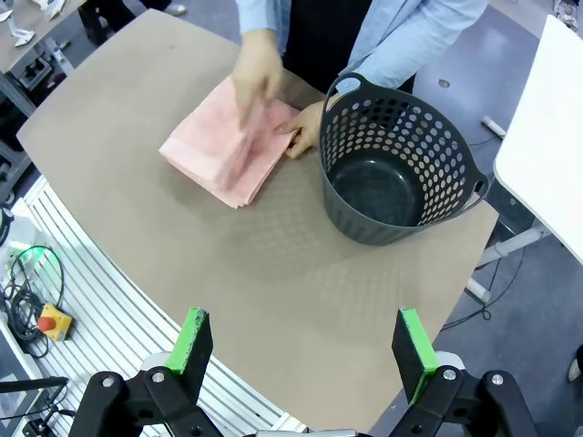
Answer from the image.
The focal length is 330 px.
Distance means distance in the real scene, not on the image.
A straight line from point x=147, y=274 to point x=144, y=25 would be 77.2 cm long.
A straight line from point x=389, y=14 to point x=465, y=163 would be 28.8 cm long.
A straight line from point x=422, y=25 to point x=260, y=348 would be 65.0 cm long.
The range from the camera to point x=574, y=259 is 152.4 cm.
